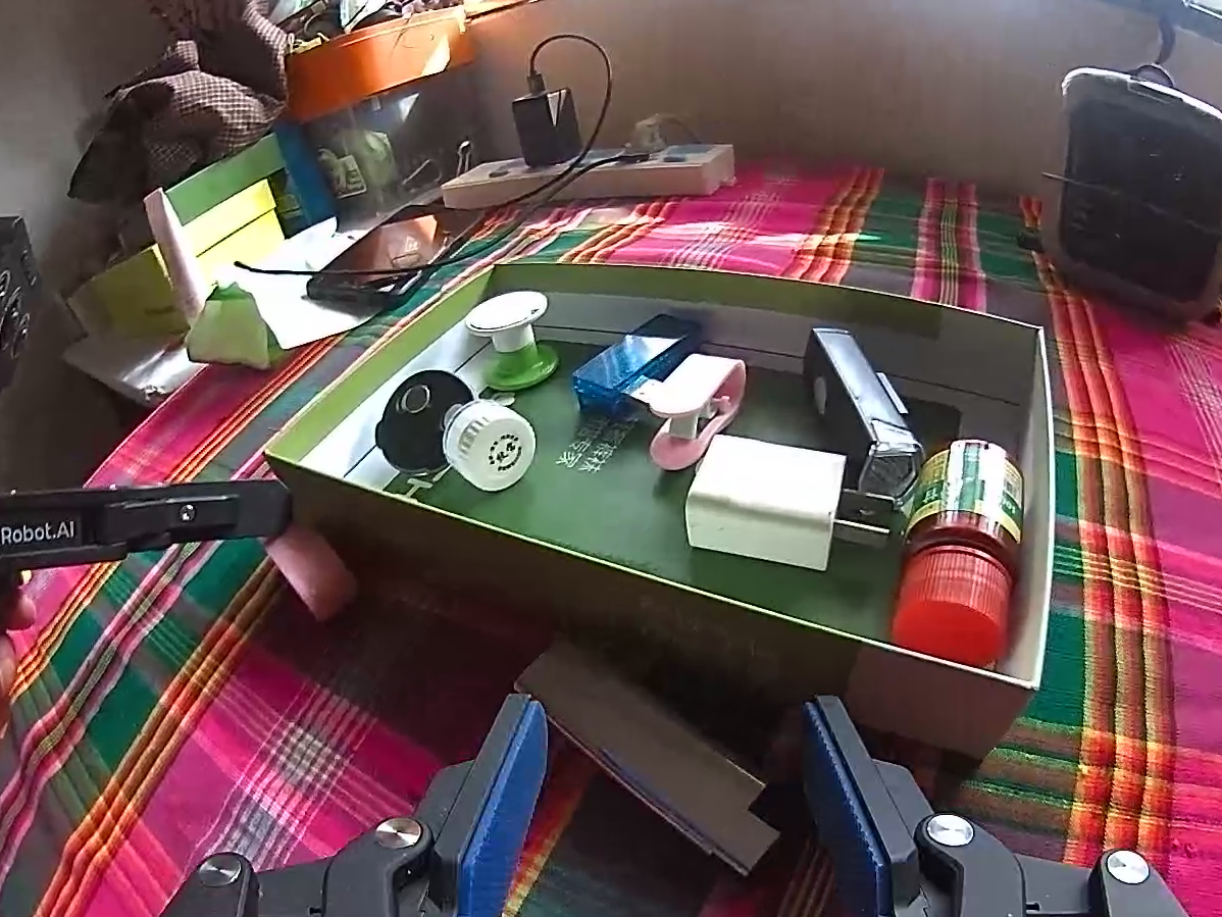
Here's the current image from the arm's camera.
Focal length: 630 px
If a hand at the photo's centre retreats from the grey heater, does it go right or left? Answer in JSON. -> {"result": "left"}
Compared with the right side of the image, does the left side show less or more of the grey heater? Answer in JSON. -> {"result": "less"}
